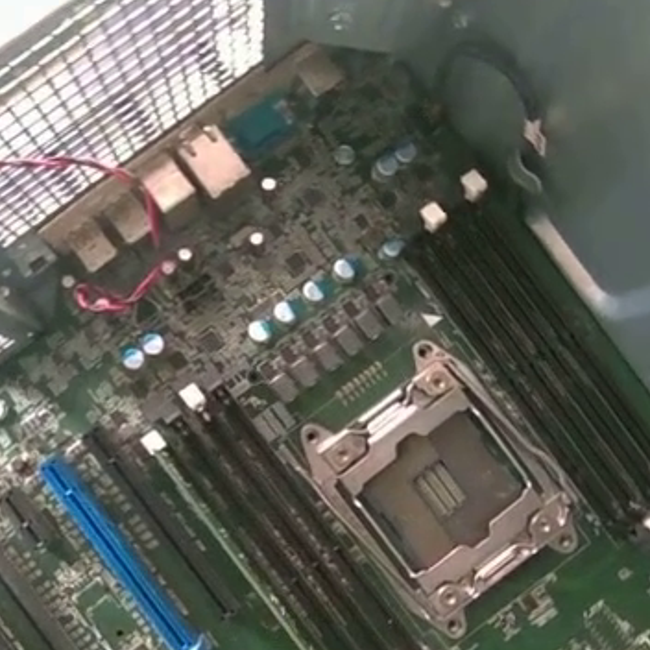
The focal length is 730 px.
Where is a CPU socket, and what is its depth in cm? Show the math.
Pixel: (451, 497)
Edges: (381, 404), (509, 571)
Size in pixels = √((509 - 381)² + (571 - 404)²) = 210 px
Actual size ≈ 8.2 cm
Depth = focal length × actual size / size in pixels = 730 × 8.2 / 210 = 28.5 cm
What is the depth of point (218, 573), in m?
0.29
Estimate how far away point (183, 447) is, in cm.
28.5
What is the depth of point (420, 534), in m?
0.29
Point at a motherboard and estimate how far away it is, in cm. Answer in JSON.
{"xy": [361, 451], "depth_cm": 28.6}
